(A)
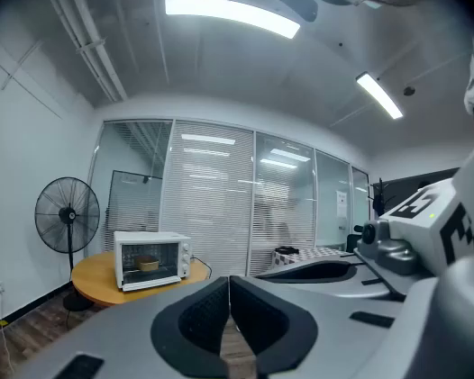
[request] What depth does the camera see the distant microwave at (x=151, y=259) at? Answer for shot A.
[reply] About 0.66 m.
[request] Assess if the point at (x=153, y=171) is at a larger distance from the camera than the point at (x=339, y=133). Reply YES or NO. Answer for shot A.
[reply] NO.
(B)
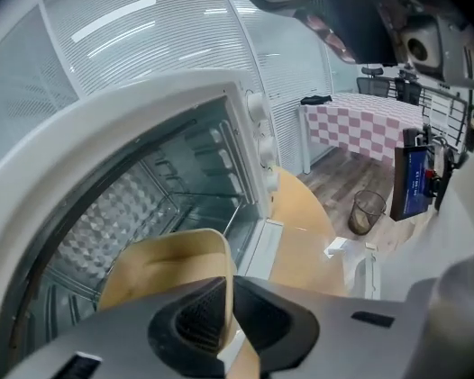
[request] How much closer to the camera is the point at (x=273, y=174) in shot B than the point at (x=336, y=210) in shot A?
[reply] 1.84 m.
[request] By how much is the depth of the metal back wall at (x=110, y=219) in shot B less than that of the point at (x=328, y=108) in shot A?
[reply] 2.19 m.
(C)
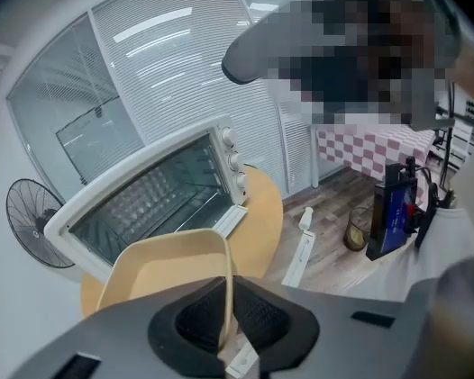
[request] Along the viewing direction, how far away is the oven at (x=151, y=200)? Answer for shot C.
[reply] About 0.41 m.
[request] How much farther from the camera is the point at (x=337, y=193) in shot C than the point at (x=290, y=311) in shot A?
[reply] 1.31 m.
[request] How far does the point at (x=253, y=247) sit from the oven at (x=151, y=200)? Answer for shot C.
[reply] About 0.37 m.
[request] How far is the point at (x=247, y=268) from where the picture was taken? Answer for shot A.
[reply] About 1.49 m.
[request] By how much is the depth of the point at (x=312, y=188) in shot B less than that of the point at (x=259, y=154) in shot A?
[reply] 0.52 m.
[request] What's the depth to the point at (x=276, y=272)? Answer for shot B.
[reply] About 0.20 m.
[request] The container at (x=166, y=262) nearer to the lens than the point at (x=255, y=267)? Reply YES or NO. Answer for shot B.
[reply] YES.
